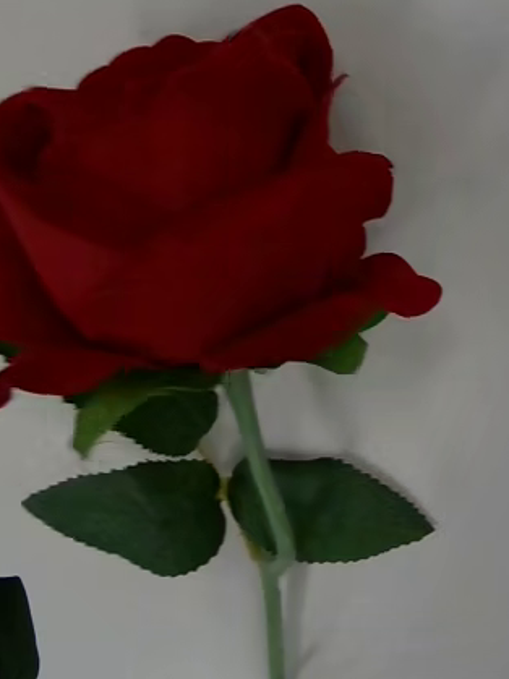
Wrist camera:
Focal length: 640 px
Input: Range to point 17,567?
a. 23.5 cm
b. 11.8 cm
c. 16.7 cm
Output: a
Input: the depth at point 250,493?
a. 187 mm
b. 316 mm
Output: a
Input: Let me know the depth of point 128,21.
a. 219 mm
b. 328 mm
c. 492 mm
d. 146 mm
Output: d
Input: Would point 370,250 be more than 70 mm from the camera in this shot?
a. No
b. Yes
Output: b
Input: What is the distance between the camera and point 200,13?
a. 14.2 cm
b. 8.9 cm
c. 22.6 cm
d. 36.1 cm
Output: a
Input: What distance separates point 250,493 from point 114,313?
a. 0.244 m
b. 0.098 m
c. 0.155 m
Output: b
